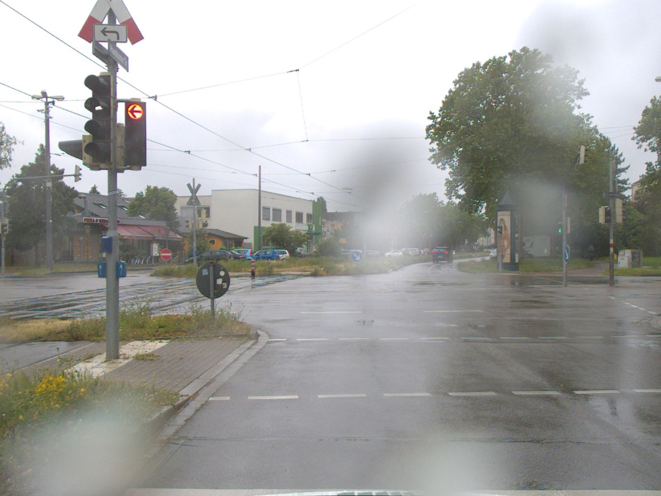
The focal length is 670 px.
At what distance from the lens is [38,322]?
13.1m

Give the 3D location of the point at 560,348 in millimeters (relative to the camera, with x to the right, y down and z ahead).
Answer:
(3517, 1458, 10072)

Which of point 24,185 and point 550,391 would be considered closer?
point 550,391

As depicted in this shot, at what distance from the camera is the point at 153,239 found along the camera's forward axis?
224 feet

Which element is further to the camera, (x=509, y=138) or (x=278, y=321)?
(x=509, y=138)

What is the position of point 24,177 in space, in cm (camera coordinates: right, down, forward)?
(-2254, -494, 5005)

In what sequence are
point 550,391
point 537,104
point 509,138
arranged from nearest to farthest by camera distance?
1. point 550,391
2. point 537,104
3. point 509,138

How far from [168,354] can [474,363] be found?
4.18 m

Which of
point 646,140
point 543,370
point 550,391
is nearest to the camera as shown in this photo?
point 550,391

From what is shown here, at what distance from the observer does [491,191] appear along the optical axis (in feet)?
179

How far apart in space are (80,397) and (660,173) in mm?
45644

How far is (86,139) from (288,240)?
69410 millimetres

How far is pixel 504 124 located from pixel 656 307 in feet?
112

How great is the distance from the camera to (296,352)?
9.63 m

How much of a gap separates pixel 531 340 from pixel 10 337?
8.51 meters

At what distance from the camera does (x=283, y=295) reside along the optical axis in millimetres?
20072

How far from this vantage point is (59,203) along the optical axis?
49.9m

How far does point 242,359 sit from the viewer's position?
8968mm

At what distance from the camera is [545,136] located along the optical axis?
47.2m

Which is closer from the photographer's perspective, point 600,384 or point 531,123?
point 600,384

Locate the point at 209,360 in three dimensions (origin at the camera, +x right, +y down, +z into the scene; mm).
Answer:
(-1593, 1410, 8871)

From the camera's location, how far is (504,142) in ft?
162

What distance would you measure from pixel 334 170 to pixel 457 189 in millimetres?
20456
